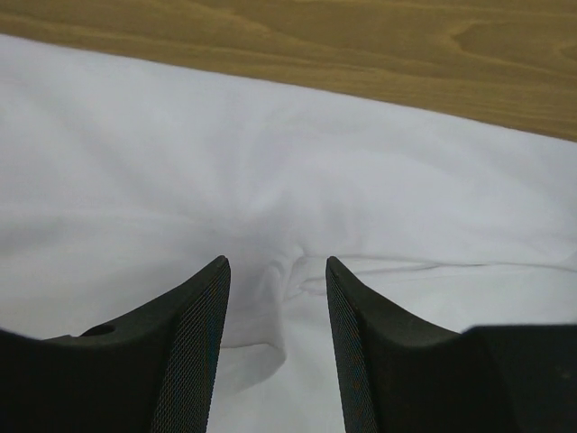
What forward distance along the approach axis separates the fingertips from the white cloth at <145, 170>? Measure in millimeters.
61
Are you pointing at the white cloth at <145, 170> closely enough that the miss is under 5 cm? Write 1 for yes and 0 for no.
0
